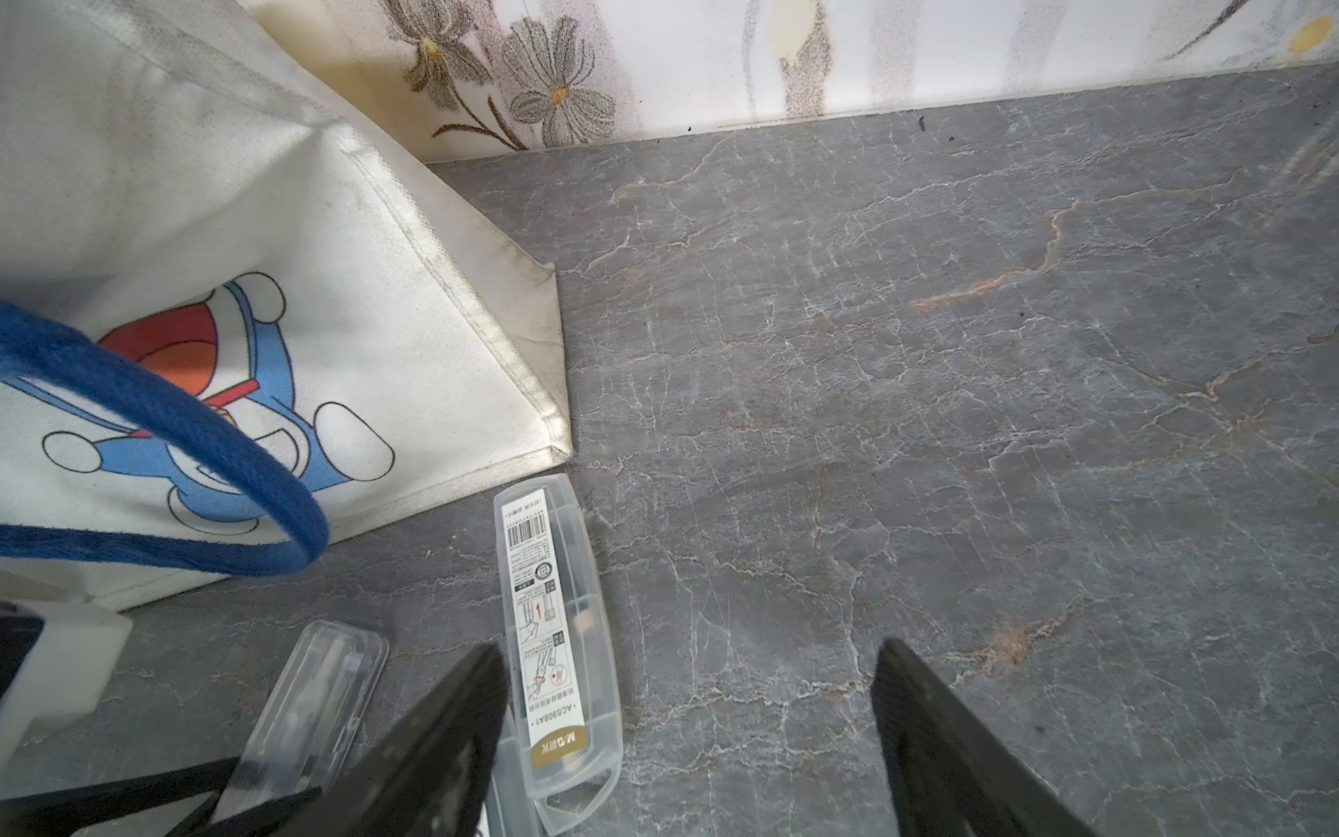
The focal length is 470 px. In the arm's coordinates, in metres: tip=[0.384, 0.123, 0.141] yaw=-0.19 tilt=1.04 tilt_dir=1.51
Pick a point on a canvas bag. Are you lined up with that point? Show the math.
Canvas bag: pixel (217, 181)
Where the gripper would land if lowered straight down: (747, 704)
Offset right in the picture ≈ -0.134 m
Offset up in the picture ≈ 0.122 m
Picture right, in the arm's axes = (cos(yaw), sin(yaw)) = (cos(-0.19), sin(-0.19)) = (0.982, -0.189)
Picture up, in the arm's axes = (-sin(yaw), cos(yaw)) = (0.189, 0.982)
Move = offset right × picture right + offset up × picture up = -0.134 × (0.982, -0.189) + 0.122 × (0.189, 0.982) = (-0.109, 0.145) m
Goal = tip + move = (0.384, 0.123) + (-0.109, 0.145) = (0.275, 0.268) m
Length of the move = √((-0.109)² + 0.145²) = 0.181 m
Lined up (within 0.02 m)? 0.181 ≥ 0.02, so no
